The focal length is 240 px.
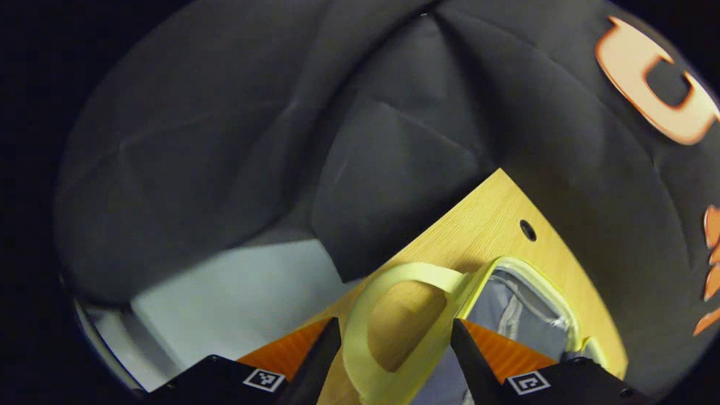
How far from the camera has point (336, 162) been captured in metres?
0.770

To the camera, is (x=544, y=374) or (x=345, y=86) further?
(x=345, y=86)

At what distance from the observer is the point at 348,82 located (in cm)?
57.3

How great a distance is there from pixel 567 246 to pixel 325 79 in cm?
84.0

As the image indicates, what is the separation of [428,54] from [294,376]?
2.307 feet

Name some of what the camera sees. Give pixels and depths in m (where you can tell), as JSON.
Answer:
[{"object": "case", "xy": [517, 307]}, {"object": "table", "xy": [495, 212], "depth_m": 0.434}]

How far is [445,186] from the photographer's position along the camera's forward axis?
2.206 ft

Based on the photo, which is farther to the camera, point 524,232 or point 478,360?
point 524,232

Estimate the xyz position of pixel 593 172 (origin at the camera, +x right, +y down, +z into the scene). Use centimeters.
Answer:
(51.7, -9.8, 32.3)

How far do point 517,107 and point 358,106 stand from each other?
0.440 meters

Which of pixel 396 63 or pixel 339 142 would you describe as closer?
pixel 396 63

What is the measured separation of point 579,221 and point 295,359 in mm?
667

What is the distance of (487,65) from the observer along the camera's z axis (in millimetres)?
405

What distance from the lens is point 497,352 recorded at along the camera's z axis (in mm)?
77

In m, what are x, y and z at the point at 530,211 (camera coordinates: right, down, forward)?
(0.433, 0.017, 0.483)

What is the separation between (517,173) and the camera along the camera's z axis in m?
0.497

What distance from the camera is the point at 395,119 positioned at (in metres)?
0.648

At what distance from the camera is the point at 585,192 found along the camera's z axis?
0.357 meters
